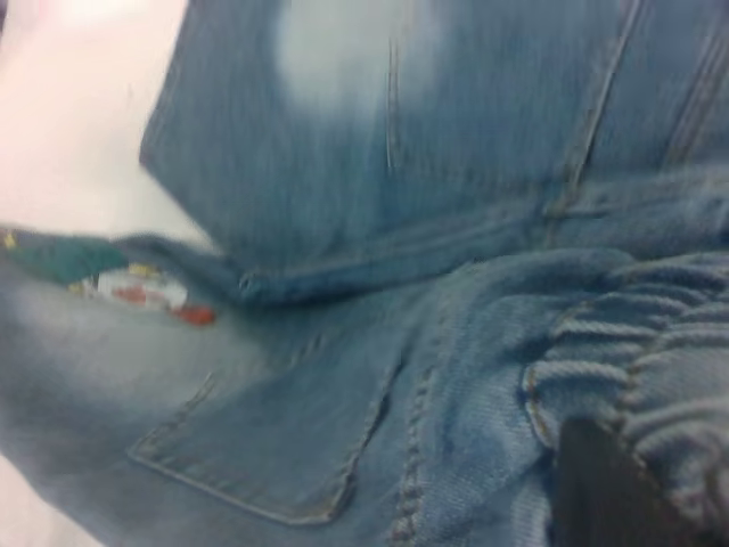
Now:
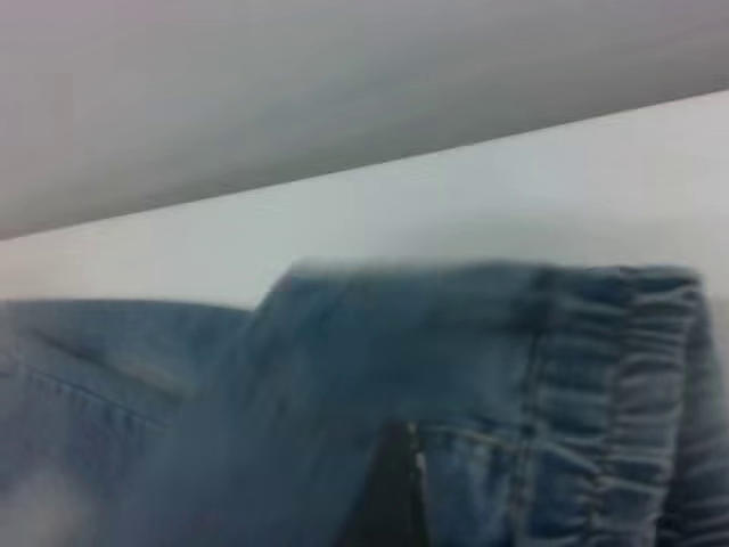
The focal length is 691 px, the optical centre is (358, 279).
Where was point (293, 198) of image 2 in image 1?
out of view
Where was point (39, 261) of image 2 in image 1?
out of view
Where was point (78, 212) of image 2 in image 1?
out of view
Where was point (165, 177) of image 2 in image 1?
out of view
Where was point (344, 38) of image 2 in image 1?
out of view
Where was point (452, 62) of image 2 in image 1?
out of view
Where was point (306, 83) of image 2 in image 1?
out of view
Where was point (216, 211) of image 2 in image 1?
out of view
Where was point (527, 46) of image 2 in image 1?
out of view
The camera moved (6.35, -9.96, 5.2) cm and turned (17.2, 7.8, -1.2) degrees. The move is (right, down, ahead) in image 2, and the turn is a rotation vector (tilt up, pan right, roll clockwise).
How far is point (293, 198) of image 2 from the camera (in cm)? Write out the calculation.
In image 1: out of view, so can't triangulate
Depth ≈ 37.5 cm
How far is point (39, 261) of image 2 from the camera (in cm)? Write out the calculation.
In image 1: out of view, so can't triangulate
Depth ≈ 51.4 cm
